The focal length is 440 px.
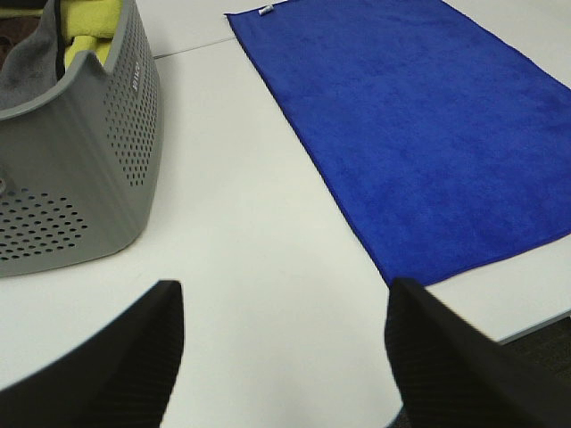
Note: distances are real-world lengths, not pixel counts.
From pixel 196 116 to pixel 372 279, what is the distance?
322 mm

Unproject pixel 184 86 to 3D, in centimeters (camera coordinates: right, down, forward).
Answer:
(-14.2, -15.5, 63.1)

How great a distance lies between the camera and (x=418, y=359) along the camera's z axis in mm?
97

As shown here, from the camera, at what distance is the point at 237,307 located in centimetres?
39.9

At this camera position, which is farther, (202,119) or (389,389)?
(202,119)

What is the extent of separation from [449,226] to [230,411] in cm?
26.3

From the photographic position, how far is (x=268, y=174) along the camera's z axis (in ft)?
1.652

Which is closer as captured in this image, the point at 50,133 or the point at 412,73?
the point at 50,133

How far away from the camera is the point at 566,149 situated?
1.606 feet

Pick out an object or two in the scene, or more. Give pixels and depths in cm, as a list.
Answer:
- yellow-green cloth [89,30]: 48.2 cm

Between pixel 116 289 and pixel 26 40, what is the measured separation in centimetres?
27.0

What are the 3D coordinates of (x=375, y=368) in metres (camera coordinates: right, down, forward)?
(0.073, 0.139, 0.355)

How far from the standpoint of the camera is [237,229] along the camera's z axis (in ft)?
1.498

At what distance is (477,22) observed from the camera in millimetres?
669

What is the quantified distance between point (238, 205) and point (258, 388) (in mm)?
192

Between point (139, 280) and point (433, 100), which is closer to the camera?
point (139, 280)

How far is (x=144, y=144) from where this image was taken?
18.61 inches

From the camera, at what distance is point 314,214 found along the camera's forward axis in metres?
0.461
